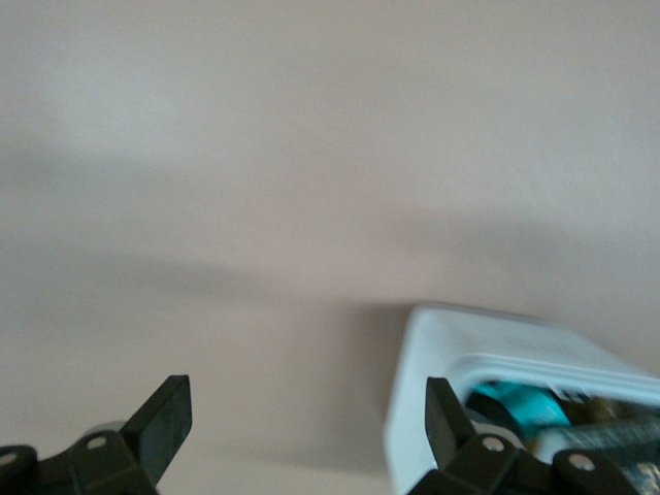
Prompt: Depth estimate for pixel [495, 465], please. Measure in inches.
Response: 3.8 in

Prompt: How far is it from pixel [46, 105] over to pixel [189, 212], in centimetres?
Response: 13.3 cm

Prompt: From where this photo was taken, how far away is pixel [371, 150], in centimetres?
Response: 31.5 cm

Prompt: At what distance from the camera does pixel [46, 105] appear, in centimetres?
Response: 30.5 cm

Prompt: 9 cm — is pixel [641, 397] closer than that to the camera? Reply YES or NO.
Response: NO

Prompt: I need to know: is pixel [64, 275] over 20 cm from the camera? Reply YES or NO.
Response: YES

